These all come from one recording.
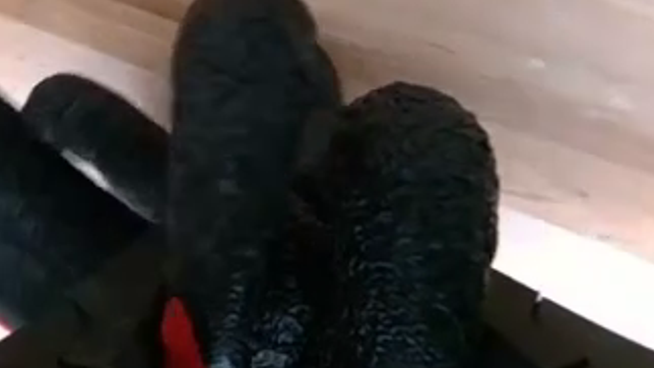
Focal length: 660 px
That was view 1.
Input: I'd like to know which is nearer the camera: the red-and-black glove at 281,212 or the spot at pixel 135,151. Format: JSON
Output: {"value": "red-and-black glove at 281,212"}
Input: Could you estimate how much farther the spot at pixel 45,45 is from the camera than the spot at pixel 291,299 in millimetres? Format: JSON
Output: {"value_mm": 51}
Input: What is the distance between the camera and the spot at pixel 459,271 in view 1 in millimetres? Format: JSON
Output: {"value_mm": 72}
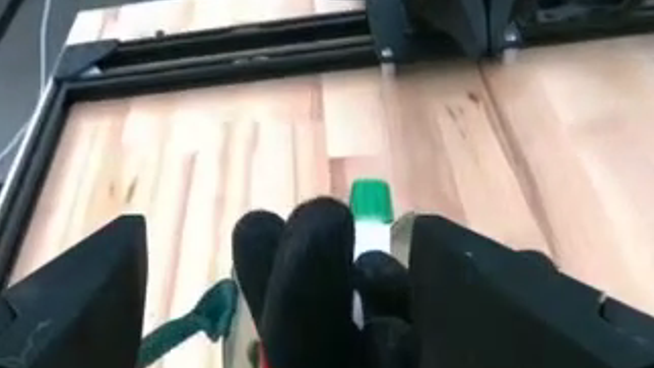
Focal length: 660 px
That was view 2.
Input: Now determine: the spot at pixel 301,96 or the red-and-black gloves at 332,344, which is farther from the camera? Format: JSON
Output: {"value": "spot at pixel 301,96"}
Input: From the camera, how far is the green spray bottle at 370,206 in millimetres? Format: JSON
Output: {"value_mm": 219}
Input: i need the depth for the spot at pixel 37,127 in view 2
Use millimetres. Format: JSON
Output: {"value_mm": 581}
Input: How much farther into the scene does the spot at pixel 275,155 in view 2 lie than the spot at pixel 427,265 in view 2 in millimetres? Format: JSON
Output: {"value_mm": 442}
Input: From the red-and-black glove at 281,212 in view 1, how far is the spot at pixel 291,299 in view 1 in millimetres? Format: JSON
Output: {"value_mm": 10}
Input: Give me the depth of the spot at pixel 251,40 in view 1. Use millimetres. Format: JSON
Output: {"value_mm": 82}
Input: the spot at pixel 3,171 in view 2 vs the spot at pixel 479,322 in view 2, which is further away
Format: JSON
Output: {"value": "spot at pixel 3,171 in view 2"}
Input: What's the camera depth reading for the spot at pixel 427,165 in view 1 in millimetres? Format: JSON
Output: {"value_mm": 75}
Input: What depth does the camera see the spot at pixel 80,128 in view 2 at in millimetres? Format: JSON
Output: {"value_mm": 596}
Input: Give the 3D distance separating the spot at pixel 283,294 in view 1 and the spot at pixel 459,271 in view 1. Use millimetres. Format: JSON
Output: {"value_mm": 19}
